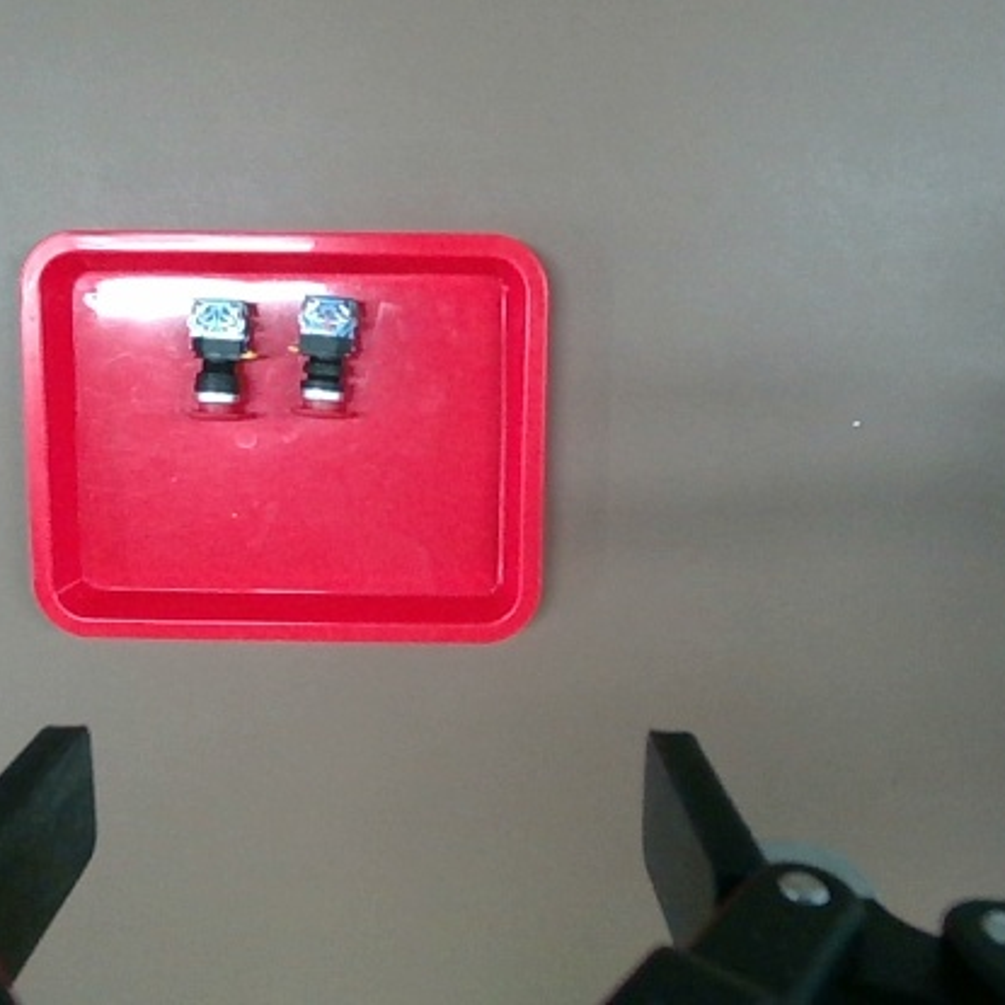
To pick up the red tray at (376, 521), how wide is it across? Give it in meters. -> 0.331 m.
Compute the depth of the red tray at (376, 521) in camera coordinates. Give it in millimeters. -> 636 mm.
